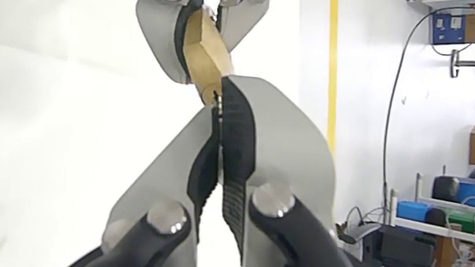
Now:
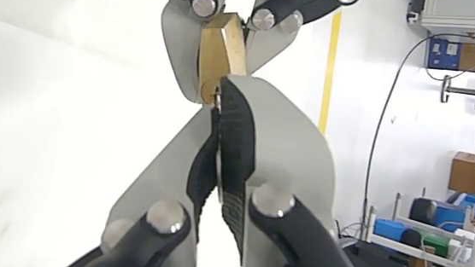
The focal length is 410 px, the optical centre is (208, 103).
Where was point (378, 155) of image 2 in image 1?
[393, 137]
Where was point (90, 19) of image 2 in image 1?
[66, 26]
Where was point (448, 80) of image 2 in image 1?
[456, 54]
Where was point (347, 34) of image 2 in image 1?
[346, 19]
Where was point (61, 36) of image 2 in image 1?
[38, 46]
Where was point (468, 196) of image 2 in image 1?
out of view
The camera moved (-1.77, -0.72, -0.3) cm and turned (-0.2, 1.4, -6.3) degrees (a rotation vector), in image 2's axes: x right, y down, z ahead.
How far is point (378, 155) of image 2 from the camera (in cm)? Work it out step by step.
Same point in image 1: (393, 137)
Lens distortion: small
Without the rotation = (393, 137) rotated by (0.2, -1.4, 6.3) degrees = (376, 155)
Disparity in x = 376 - 378 = -2 px, too small to triangulate
Depth by eye ~ 306.4 cm
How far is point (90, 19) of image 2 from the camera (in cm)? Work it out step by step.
Same point in image 1: (66, 26)
Lens distortion: small
Without the rotation = (66, 26) rotated by (0.2, -1.4, 6.3) degrees = (64, 8)
Disparity in x = 64 - 90 = -26 px
Pixels from centre = 64 - 208 = -144 px
Depth = (focal length * move right - pixels from centre * move ahead) / disparity = (410 * (-1.77) - (-144) * (-0.3)) / (-26) = (-725.7 - 43.2) / (-26) = -768.9 / (-26) = 29.6 cm
